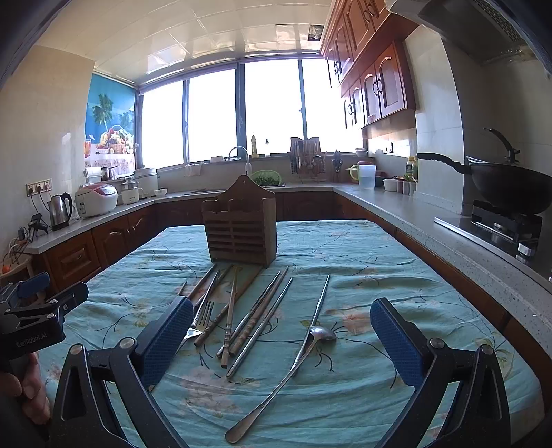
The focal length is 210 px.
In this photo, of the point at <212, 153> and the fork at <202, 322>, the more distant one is the point at <212, 153>.
